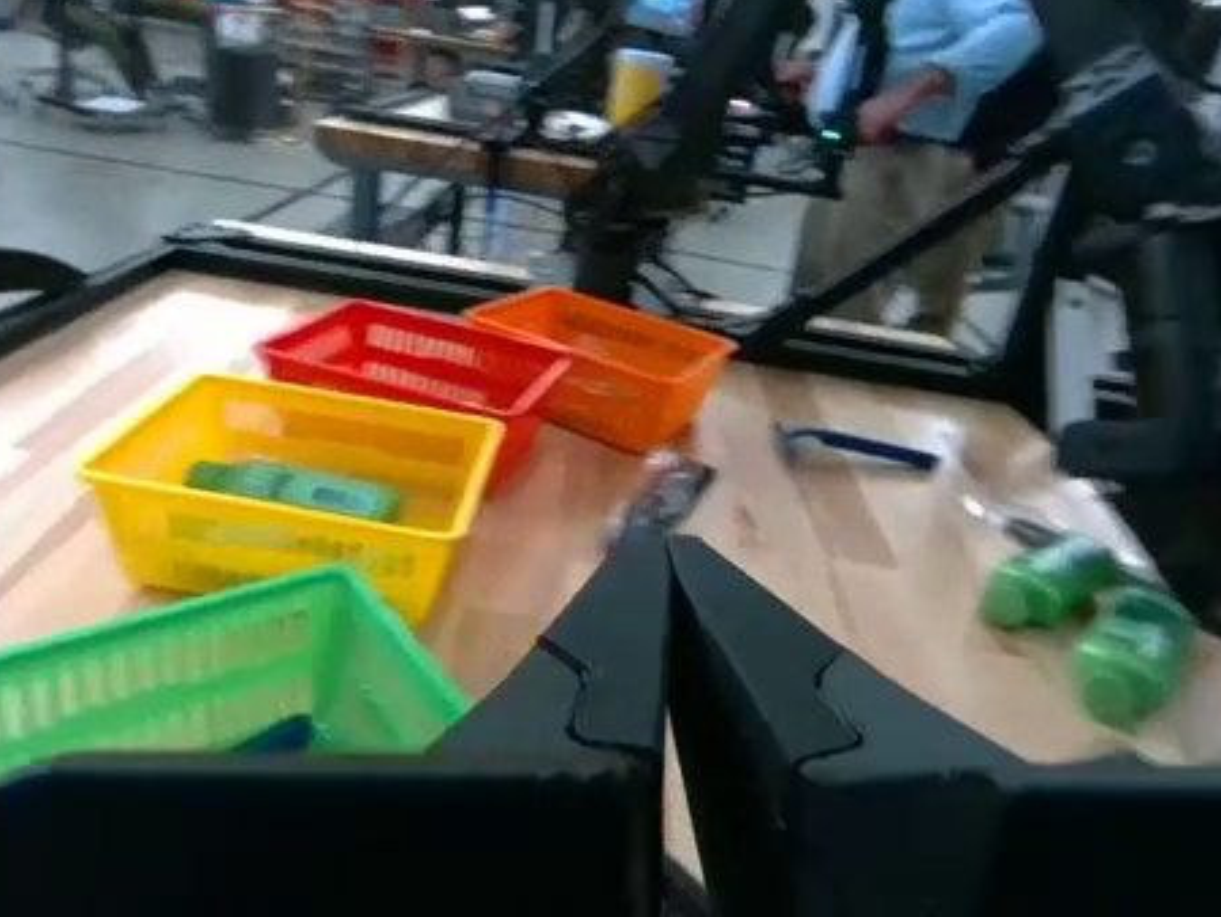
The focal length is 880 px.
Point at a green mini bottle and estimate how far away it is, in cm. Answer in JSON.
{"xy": [1056, 576], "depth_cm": 47.7}
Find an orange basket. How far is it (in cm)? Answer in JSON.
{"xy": [576, 321], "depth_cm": 74.2}
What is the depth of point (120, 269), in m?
0.76
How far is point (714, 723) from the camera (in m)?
0.08
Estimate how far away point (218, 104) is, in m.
4.14
